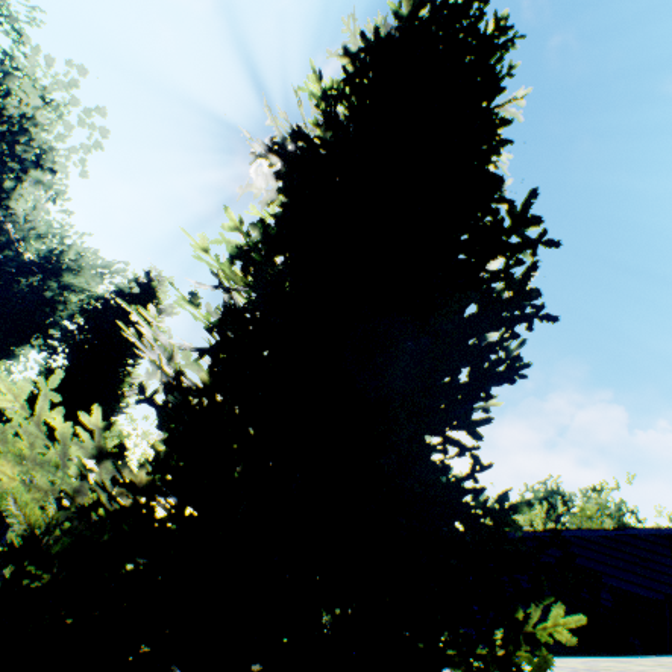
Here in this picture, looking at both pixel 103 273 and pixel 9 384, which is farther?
pixel 103 273

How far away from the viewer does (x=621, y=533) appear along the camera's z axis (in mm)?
15983

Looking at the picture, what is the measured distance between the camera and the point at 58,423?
17.0ft

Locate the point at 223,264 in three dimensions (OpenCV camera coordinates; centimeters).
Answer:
(-152, -97, 645)

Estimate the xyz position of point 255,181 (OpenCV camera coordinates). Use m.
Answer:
(-1.54, -2.97, 9.12)

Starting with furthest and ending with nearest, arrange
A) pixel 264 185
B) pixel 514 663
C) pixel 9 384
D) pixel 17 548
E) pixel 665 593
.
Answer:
1. pixel 665 593
2. pixel 264 185
3. pixel 514 663
4. pixel 9 384
5. pixel 17 548

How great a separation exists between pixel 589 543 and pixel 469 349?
13.4 m

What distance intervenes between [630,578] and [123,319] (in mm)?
30524

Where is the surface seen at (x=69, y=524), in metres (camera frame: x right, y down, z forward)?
(-3.07, 2.14, 5.55)

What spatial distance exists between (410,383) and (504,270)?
2.41 m

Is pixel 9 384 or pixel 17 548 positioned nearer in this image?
pixel 17 548

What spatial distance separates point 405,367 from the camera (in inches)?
241

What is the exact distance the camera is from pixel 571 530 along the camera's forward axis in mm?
16011

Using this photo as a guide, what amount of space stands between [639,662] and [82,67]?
39.4 metres

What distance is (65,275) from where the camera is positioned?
28206 millimetres

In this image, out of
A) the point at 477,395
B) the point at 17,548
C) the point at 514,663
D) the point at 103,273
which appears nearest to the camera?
the point at 17,548

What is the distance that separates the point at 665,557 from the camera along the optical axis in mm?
16045

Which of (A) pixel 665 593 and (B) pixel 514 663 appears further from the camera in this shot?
(A) pixel 665 593

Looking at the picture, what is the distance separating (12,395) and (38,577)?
235cm

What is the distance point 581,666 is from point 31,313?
3243 centimetres

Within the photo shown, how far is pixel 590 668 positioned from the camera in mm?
8097

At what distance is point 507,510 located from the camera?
587cm

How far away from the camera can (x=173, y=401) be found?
514cm
